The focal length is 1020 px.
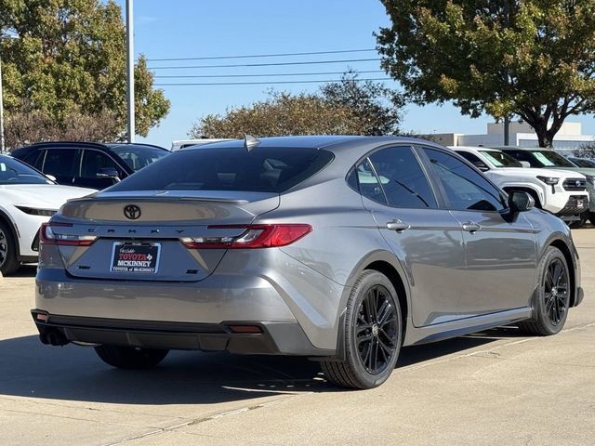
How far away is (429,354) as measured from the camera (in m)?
7.80

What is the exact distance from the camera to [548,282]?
8469 mm

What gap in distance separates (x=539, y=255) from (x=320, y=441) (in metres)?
3.64

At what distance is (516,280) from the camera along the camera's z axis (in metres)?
7.89

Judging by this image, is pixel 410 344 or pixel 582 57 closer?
pixel 410 344

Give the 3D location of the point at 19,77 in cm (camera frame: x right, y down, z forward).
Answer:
(-1178, -618, 4334)

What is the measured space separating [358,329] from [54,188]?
8071 millimetres

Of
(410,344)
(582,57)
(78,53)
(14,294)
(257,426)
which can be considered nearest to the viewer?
(257,426)

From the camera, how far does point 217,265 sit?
18.8 ft

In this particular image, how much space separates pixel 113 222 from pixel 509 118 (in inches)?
1123

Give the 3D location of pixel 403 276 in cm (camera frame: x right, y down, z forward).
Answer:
(69, 35, 661)

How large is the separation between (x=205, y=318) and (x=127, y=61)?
18.3 meters

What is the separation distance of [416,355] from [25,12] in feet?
128

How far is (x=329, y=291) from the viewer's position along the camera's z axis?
5969 millimetres

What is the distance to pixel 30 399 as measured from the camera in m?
6.34

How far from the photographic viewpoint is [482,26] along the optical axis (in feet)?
99.1

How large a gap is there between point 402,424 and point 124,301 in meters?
1.73

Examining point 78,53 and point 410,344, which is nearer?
point 410,344

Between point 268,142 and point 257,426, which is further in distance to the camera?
point 268,142

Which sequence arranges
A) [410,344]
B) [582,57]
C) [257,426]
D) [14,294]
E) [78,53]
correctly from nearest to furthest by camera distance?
[257,426]
[410,344]
[14,294]
[582,57]
[78,53]

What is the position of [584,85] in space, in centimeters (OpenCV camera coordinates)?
(834, -399, 2969)

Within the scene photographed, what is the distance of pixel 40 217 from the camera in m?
12.8

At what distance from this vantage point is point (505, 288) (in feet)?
25.4
